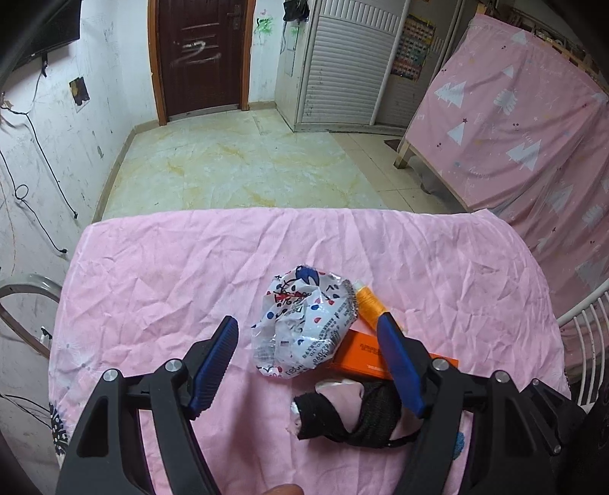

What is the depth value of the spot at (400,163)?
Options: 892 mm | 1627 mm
1627 mm
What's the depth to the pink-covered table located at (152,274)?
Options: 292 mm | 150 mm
150 mm
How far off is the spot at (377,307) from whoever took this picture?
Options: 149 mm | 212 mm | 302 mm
149 mm
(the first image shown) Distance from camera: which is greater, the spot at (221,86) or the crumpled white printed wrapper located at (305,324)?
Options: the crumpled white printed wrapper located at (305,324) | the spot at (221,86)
the spot at (221,86)
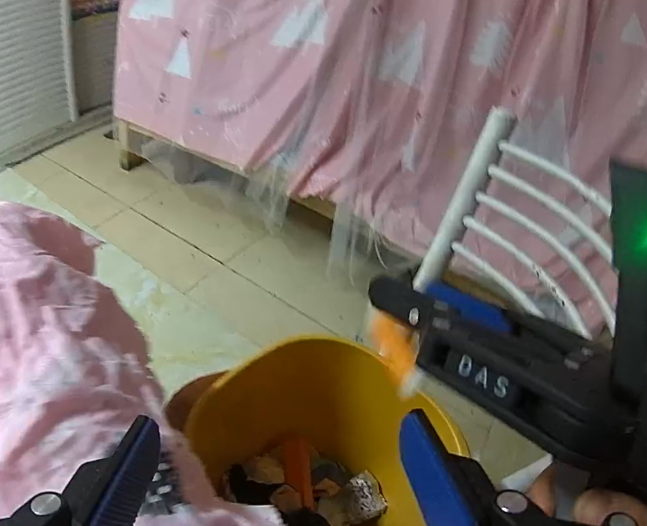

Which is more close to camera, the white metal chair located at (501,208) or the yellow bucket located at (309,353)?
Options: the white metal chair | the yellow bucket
the yellow bucket
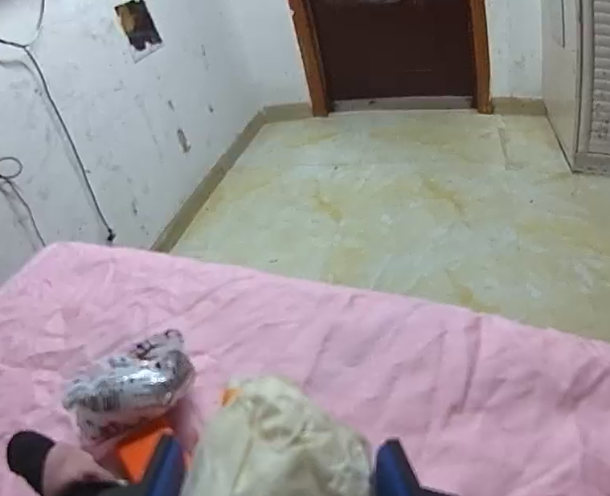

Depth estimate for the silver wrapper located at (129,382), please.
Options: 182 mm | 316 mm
182 mm
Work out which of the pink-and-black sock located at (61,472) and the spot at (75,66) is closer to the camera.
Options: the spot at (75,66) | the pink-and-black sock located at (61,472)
the pink-and-black sock located at (61,472)
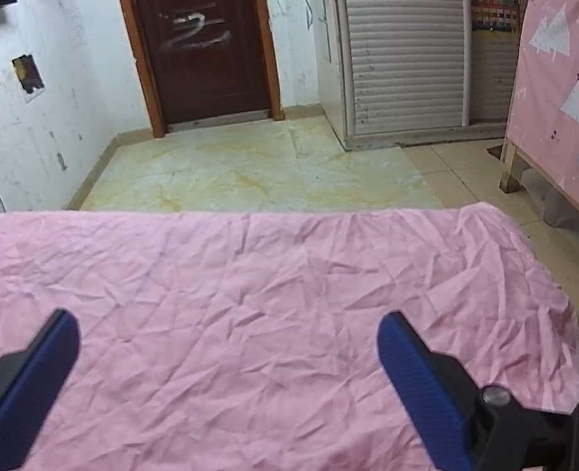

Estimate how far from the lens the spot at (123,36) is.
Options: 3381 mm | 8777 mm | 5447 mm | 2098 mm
2098 mm
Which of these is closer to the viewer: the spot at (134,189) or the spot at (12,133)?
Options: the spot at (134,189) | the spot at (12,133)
the spot at (12,133)
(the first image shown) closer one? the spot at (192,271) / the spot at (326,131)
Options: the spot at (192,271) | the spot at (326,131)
the spot at (192,271)
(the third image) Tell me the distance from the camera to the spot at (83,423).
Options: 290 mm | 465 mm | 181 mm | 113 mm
181 mm
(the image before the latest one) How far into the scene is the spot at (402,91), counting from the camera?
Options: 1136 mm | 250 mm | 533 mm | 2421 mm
2421 mm
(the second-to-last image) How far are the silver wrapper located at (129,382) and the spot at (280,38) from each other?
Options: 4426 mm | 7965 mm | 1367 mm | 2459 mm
2459 mm
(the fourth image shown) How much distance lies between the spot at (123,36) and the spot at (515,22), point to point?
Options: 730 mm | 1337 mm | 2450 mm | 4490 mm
2450 mm
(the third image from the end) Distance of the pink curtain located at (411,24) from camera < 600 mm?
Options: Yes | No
No
